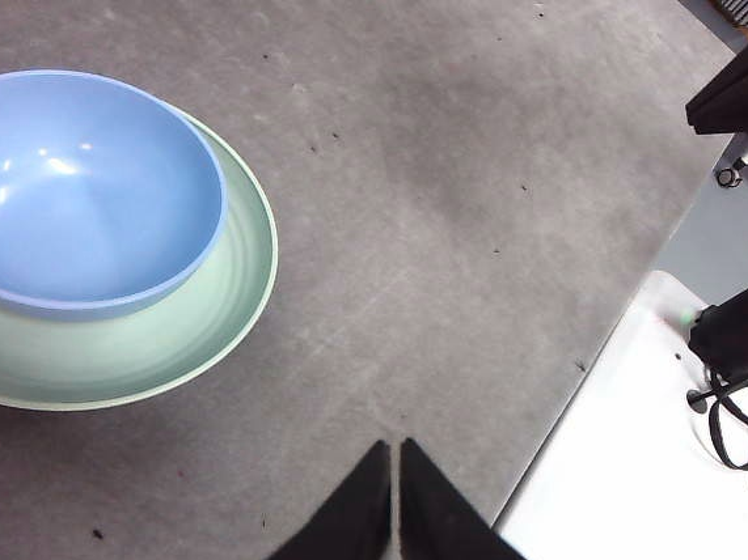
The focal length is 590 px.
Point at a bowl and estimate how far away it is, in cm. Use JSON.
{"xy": [83, 190], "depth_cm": 30.7}
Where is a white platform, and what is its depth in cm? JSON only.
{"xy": [649, 497], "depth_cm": 40.4}
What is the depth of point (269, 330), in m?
0.35
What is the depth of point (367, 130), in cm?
45.5
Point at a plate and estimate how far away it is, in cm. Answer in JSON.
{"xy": [165, 346], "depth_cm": 29.0}
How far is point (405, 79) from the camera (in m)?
0.50
